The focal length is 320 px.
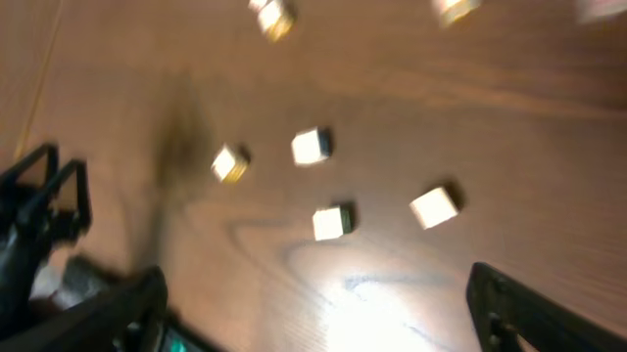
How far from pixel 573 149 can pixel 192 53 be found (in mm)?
538

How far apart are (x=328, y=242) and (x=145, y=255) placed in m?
0.342

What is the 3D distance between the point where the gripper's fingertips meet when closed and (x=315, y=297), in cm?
31.2

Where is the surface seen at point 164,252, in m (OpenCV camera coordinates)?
(-0.239, 0.127, 0.515)

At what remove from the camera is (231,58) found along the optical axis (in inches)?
19.40

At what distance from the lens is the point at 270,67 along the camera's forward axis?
1.496ft

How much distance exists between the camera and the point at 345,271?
371 millimetres

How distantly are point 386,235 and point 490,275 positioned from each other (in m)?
0.275

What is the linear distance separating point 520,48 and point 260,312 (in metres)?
0.427

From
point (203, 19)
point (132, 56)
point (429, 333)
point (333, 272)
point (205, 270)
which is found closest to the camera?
point (429, 333)

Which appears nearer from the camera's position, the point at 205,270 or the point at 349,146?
the point at 349,146

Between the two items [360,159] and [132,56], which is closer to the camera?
[360,159]

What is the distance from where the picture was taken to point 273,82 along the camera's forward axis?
1.477 feet

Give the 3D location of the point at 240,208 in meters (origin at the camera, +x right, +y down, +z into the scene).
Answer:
(-0.100, 0.049, 0.453)

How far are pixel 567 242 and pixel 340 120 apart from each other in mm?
258

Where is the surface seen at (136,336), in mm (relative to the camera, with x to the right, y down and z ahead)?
(-46, 43, 83)

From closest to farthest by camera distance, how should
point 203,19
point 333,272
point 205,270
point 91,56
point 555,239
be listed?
point 555,239
point 333,272
point 205,270
point 203,19
point 91,56

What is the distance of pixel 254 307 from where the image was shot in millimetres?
424

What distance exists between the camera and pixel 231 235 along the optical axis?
1.493ft

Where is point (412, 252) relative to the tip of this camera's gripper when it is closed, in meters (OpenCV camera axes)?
(0.109, 0.049, 0.244)

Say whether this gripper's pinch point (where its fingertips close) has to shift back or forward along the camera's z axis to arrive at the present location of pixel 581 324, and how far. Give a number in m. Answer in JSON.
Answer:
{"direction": "back", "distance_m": 0.034}

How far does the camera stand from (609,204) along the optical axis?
270mm

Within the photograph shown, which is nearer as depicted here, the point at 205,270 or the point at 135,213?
the point at 205,270

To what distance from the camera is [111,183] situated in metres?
0.602

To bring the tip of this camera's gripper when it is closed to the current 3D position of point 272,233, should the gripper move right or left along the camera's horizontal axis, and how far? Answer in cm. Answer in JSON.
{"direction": "left", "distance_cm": 5.0}

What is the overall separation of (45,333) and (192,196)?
1.516 ft

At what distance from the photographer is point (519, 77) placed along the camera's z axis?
311 mm
